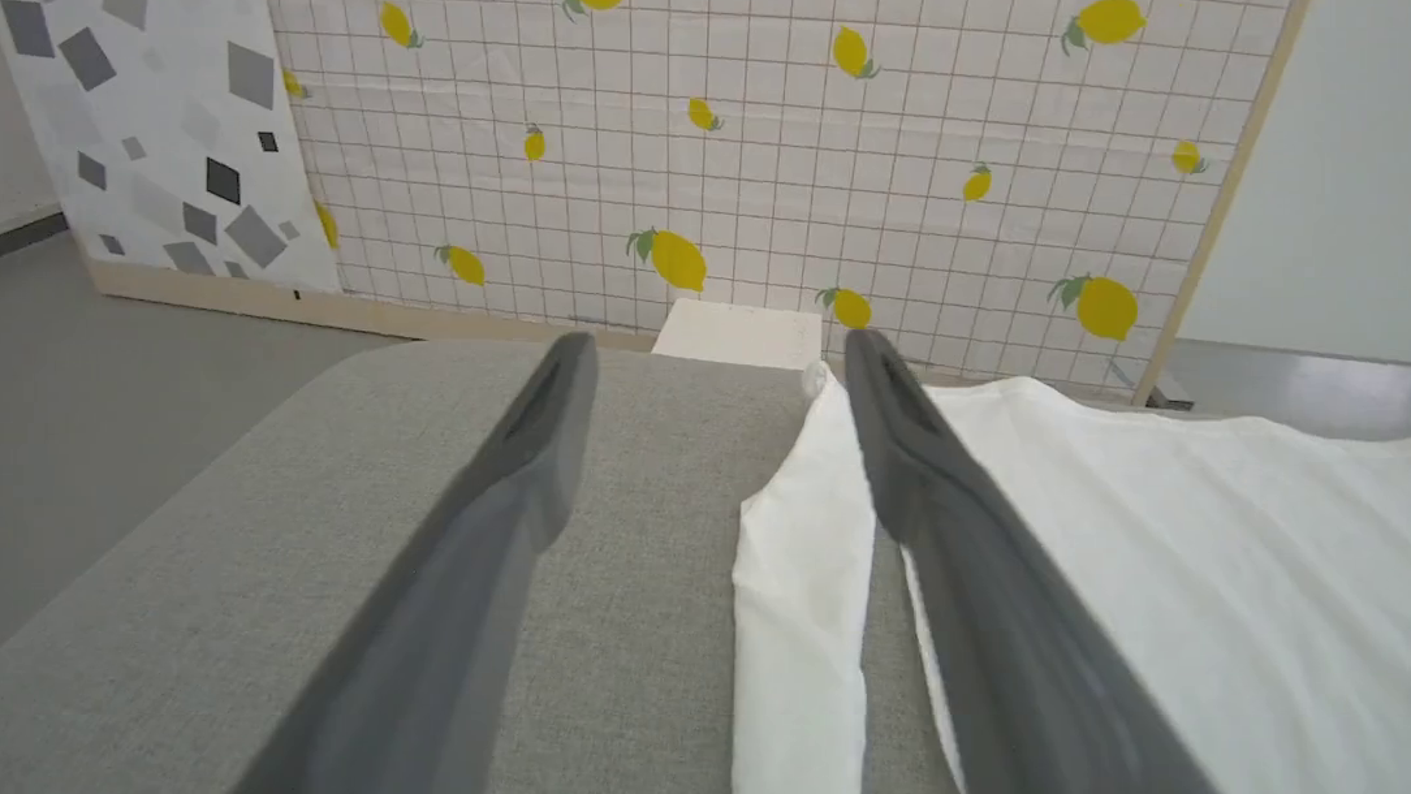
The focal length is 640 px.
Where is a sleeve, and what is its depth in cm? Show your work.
Position in the image: (797, 590)
Edges: (732, 584), (869, 590)
Span in pixels = √((869 - 732)² + (590 - 584)²) = 137 px
True span ≈ 5.6 cm
Depth = focal length × true span / span in pixels = 640 × 5.6 / 137 = 26.2 cm
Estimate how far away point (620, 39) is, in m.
0.814
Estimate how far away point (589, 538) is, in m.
0.290
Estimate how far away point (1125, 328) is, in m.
0.867
